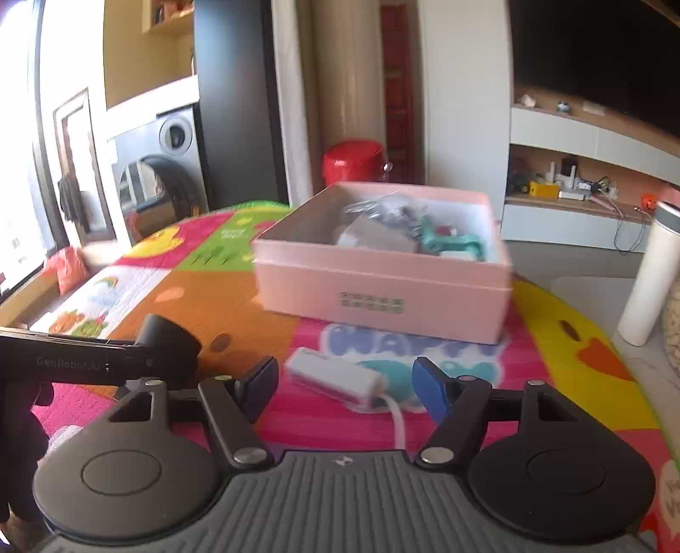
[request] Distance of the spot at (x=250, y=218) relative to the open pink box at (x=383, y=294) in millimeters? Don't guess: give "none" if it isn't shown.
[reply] Taking depth into account, the open pink box at (x=383, y=294) and the spot at (x=250, y=218) are 350mm apart.
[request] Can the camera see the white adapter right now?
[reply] yes
